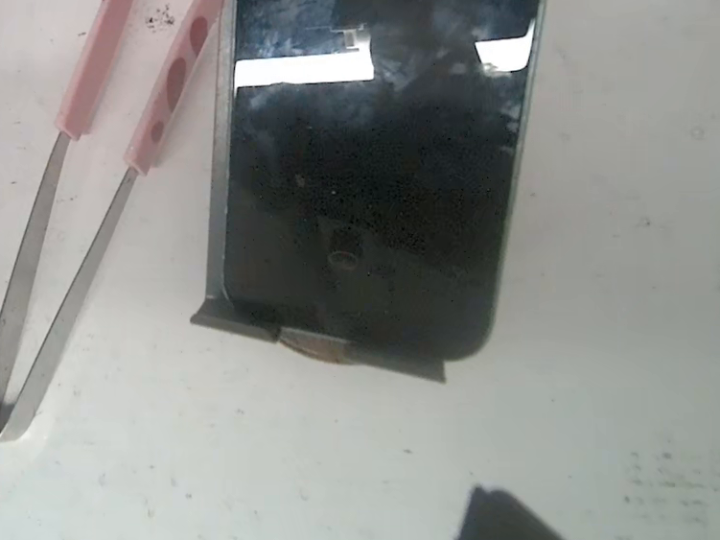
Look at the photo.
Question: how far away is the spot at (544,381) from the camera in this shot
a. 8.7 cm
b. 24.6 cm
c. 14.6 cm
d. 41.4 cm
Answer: b

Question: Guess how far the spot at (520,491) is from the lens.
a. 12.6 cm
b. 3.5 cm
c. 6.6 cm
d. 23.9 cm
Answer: d

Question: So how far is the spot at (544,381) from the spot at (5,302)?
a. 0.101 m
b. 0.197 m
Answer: b

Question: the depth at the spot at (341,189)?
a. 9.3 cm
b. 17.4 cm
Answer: b

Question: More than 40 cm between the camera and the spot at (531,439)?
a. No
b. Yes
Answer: a

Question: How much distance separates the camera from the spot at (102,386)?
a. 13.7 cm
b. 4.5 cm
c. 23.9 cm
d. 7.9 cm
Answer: c

